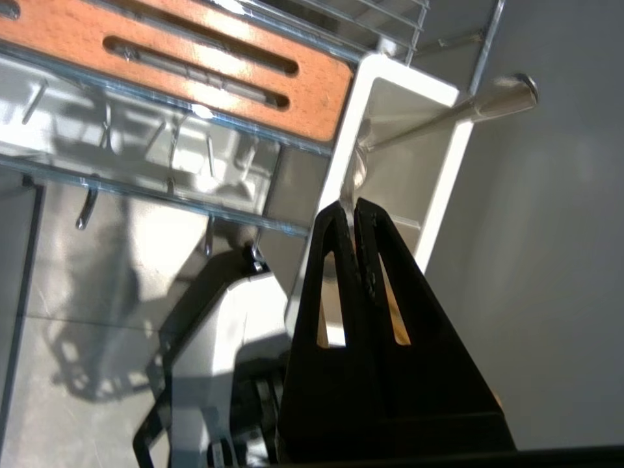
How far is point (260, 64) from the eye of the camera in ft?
0.693

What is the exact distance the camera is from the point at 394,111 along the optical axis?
0.252 metres

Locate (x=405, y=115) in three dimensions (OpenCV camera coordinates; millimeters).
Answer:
(55, -70, 252)

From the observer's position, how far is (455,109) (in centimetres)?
22.6

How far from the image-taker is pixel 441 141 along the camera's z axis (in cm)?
24.2

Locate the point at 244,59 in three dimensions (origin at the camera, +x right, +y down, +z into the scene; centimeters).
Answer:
(-3.3, -8.4, 20.8)

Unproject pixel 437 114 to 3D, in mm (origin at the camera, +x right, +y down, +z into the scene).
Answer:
(71, -67, 238)

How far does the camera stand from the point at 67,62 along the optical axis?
0.190 metres

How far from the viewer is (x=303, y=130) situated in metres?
0.222

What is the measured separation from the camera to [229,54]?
206 millimetres

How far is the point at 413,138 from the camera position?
0.859ft

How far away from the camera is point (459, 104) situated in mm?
224
